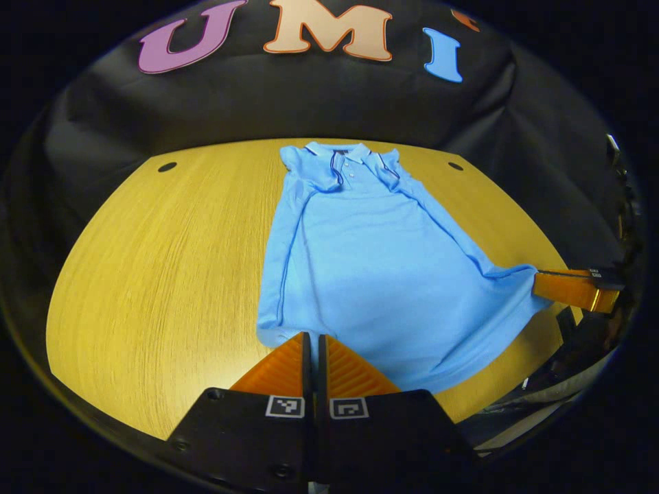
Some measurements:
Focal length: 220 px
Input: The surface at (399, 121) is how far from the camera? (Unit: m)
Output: About 0.534m.
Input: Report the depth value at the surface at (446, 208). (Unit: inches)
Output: About 14.5in.
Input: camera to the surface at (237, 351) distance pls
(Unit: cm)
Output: About 16.8cm.
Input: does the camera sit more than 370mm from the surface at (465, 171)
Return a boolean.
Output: True
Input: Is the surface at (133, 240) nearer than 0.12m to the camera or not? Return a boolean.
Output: False
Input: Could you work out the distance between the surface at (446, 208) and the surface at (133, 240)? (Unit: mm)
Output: About 547mm.
